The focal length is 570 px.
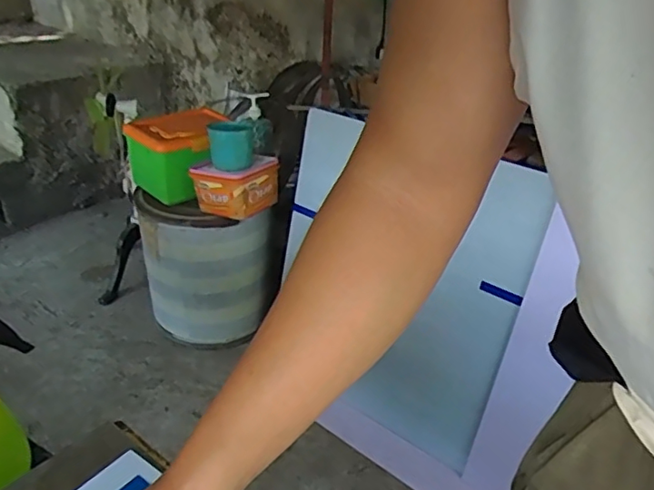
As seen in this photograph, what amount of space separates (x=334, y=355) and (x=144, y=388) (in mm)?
1387

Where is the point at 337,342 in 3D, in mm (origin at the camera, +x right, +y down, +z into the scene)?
(7, 63, 363)

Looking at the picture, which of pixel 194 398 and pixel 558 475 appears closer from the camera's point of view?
pixel 558 475

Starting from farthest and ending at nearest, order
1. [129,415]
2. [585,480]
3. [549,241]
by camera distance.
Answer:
[129,415]
[549,241]
[585,480]

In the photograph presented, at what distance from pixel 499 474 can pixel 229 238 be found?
2.983ft

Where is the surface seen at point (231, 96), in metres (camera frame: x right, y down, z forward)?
(-0.396, -0.612, 2.356)

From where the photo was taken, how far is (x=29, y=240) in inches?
87.52

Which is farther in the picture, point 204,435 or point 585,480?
point 585,480

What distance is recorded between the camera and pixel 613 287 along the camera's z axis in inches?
12.00

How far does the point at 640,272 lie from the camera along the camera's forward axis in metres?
0.283

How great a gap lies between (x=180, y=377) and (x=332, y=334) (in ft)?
4.567

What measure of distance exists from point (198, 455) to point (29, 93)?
7.204 ft

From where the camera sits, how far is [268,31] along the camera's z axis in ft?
6.784

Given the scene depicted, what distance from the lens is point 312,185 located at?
159.8 cm

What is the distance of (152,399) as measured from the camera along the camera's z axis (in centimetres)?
156.7

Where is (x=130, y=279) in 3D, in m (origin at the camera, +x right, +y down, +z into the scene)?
(-0.697, 0.121, 2.011)

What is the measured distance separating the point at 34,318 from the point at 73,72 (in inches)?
43.33

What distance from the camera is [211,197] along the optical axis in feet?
4.987

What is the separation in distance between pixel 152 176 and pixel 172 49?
1215mm

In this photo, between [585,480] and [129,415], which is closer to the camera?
[585,480]

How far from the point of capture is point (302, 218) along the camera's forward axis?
158.7 cm

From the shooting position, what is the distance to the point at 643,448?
410 mm

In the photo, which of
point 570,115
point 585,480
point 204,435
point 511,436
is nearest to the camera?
point 570,115
